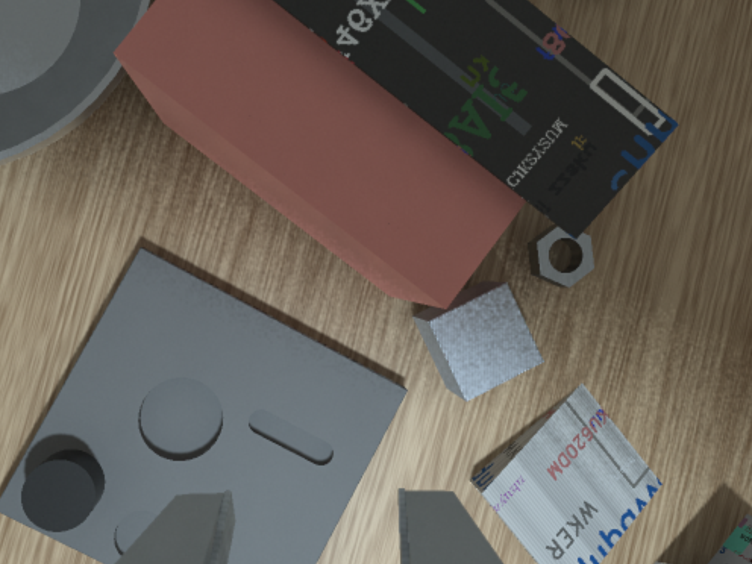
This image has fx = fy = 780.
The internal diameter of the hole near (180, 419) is 3.6 cm.
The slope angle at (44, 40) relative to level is 0°.
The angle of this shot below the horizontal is 82°.
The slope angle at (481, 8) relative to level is 20°.
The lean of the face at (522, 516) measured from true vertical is 73°.
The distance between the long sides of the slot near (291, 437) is 1.1 cm.
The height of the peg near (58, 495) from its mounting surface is 1.9 cm.
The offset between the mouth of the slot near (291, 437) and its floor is 0.4 cm.
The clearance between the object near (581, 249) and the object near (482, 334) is 2.2 cm.
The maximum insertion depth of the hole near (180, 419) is 0.6 cm.
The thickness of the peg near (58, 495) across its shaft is 2.9 cm.
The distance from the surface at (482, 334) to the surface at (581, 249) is 6.9 cm.
